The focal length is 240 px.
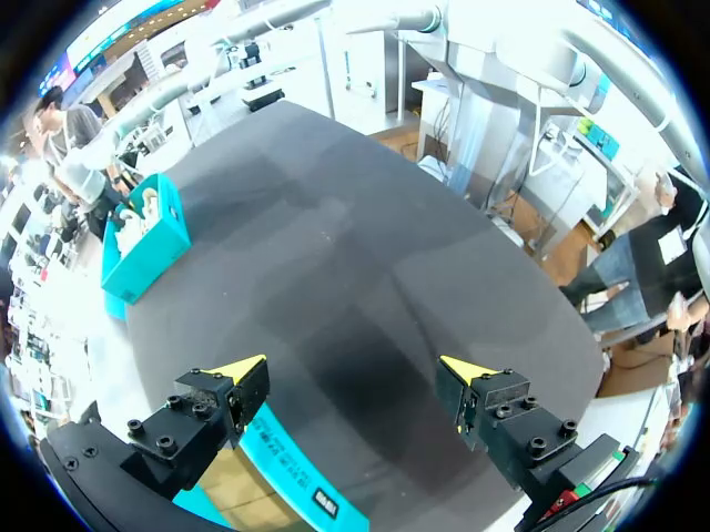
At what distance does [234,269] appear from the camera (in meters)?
0.497

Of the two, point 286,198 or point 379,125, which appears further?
point 379,125

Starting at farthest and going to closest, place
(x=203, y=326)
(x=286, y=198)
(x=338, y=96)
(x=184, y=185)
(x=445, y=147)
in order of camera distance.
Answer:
(x=338, y=96)
(x=445, y=147)
(x=184, y=185)
(x=286, y=198)
(x=203, y=326)

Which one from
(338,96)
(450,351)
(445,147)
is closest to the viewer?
(450,351)

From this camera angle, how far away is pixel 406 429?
13.00 inches

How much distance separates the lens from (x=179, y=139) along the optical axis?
97.79 inches

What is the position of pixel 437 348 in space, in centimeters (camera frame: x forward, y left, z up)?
(39.0, -15.3, -14.0)

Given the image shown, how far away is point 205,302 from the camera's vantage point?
1.526 ft

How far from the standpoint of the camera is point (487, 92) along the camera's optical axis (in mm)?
467

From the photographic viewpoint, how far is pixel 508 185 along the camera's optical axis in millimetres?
770

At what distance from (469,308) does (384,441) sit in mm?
296

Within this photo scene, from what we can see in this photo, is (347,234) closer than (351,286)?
No

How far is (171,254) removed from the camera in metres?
0.505

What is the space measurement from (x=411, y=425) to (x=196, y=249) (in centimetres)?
64.8

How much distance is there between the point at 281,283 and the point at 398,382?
302 mm

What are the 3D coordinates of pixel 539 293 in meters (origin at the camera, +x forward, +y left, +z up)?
(0.412, -0.428, -0.050)

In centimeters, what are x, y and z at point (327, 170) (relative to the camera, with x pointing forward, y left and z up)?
(61.9, 7.1, 28.6)

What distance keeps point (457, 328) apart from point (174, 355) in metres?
0.623

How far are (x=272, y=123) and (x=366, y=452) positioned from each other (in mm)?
1117

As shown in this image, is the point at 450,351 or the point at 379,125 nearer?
the point at 450,351

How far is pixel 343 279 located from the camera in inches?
18.31

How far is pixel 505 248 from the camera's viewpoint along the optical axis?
467 millimetres

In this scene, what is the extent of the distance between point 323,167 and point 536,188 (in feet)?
3.378
